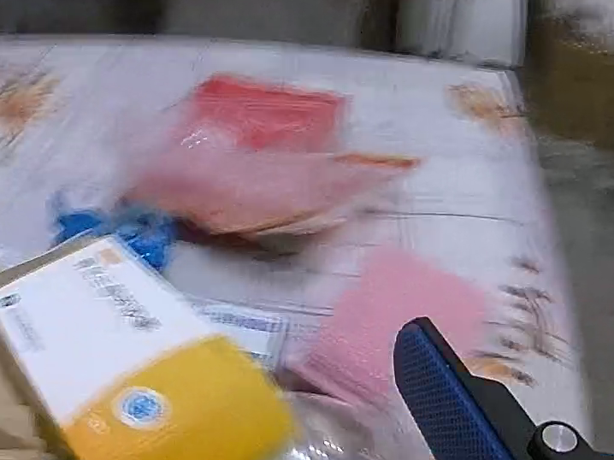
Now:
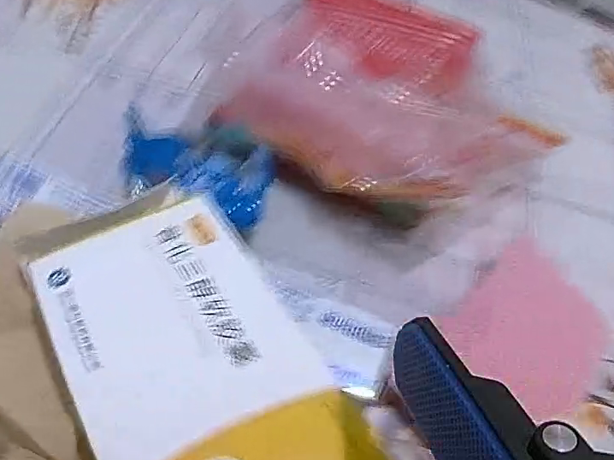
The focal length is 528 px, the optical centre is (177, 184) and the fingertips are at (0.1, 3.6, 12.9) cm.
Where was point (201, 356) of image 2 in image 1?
[117, 331]
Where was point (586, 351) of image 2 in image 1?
[470, 319]
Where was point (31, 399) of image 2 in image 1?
out of view
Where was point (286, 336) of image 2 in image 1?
[185, 317]
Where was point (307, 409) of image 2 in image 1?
[197, 351]
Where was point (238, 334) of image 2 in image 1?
[144, 314]
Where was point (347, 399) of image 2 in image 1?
[228, 344]
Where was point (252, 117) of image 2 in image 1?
[155, 194]
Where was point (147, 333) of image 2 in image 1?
[76, 323]
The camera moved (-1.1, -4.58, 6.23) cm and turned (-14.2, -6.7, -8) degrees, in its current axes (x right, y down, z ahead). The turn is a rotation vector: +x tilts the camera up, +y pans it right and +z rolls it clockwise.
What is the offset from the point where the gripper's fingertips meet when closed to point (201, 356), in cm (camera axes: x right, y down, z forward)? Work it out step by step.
In image 1: (117, 331)
Lens distortion: small
With the camera's turn undone = (117, 331) rotated by (14.2, 6.7, 8) degrees = (170, 191)
Disparity in y = 191 − 356 = -165 px
Pixels from centre = 191 − 184 = 7 px
Depth = (focal length × move down − pixels from centre × move ahead) / disparity = (528 × (-4.58) − 7 × 6.23) / (-165) = (-2418.24 − 43.61) / (-165) = -2461.85 / (-165) = 14.9 cm
Right of the camera = (x − centre x) × depth / focal length = (201 − 177) × 14.9 / 528 = 0.7 cm
Down from the camera = (y − centre y) × depth / focal length = (356 − 184) × 14.9 / 528 = 4.9 cm
From the fingertips = (right, down, depth) − fingertips = (0.7, 4.9, 14.9) − (0.1, 3.6, 12.9) = (0.6, 1.3, 2.0) cm
If I closed now, would that point be between the fingertips? no
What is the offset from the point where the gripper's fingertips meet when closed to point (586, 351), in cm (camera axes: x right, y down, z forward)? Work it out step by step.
In image 1: (470, 319)
Lens distortion: too large to triangulate
Estimated depth ≈ 18.1 cm
Right of the camera ≈ 19.0 cm
Down from the camera ≈ 7.8 cm
From the fingertips = (right, down, depth) − fingertips = (19.0, 7.8, 18.1) − (0.1, 3.6, 12.9) = (18.9, 4.2, 5.2) cm
If I closed now, would that point be between the fingertips? no
